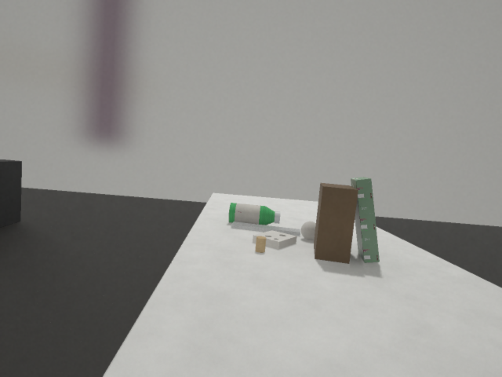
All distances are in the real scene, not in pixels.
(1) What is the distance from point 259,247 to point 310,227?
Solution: 0.156 m
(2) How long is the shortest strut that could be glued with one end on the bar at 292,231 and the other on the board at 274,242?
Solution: 0.037 m
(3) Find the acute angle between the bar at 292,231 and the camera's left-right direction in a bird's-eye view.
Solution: 7°
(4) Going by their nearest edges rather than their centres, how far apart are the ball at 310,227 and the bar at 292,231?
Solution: 0.011 m
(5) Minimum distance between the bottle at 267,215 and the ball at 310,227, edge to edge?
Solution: 0.082 m
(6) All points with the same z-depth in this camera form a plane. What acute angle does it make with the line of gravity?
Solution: 5°
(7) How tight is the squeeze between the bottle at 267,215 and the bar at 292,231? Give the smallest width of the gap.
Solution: 0.008 m
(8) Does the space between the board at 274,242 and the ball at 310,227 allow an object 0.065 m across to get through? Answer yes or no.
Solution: No
